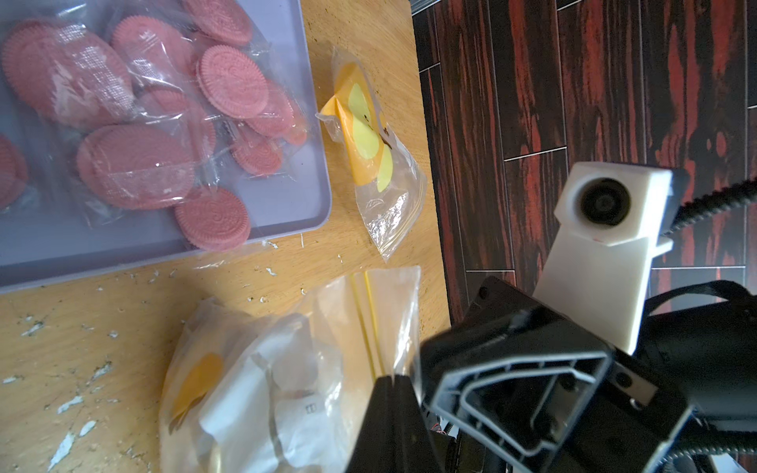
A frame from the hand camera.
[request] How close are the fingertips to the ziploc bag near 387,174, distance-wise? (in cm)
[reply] about 24 centimeters
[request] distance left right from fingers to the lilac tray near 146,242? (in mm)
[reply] 149 millimeters left
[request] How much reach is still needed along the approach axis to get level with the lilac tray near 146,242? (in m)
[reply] about 0.08 meters
